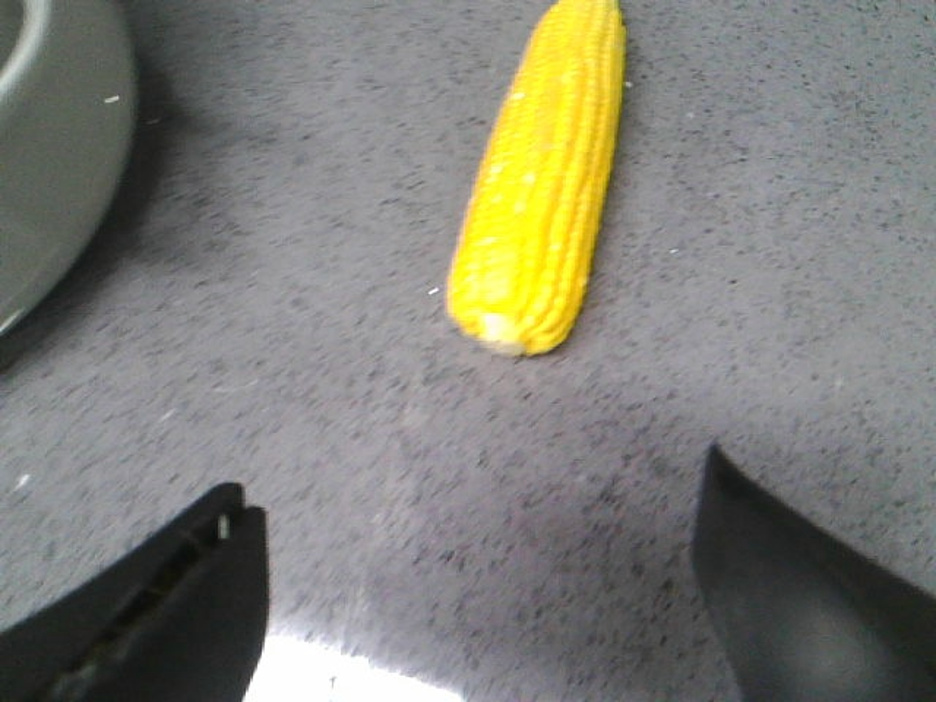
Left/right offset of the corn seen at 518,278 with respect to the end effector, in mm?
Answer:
right: 16 millimetres
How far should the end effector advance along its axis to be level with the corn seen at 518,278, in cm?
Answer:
15.1 centimetres
